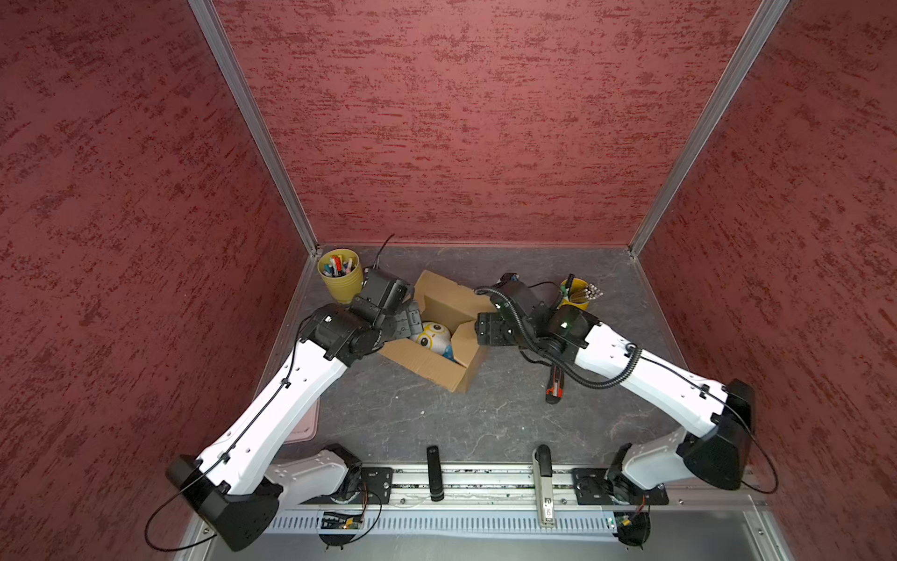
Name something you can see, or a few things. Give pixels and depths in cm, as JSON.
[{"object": "grey black clamp handle", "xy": [542, 463], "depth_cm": 74.2}]
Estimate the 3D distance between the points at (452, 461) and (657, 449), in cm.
44.5
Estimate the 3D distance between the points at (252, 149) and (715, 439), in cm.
114.7
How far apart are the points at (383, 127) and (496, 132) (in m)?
0.308
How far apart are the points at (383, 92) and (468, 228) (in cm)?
51.5
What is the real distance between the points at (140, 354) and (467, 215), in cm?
88.4
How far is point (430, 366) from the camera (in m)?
0.766
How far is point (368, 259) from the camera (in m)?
1.202
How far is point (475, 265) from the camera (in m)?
1.175
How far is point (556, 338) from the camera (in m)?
0.508
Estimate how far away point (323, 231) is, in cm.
121.8
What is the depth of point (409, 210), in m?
1.145
